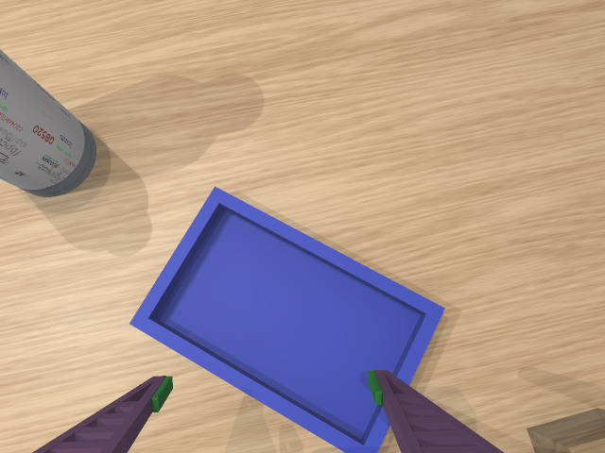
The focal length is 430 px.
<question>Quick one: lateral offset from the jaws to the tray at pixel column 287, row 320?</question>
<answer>right 4 millimeters</answer>
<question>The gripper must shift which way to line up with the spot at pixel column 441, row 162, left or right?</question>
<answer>right</answer>
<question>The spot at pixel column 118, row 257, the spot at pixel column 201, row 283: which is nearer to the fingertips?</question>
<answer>the spot at pixel column 201, row 283</answer>
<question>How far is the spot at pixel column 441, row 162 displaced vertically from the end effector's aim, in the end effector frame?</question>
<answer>up 81 millimeters</answer>
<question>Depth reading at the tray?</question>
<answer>247 millimeters</answer>
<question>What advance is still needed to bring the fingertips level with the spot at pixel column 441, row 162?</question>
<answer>130 millimeters</answer>
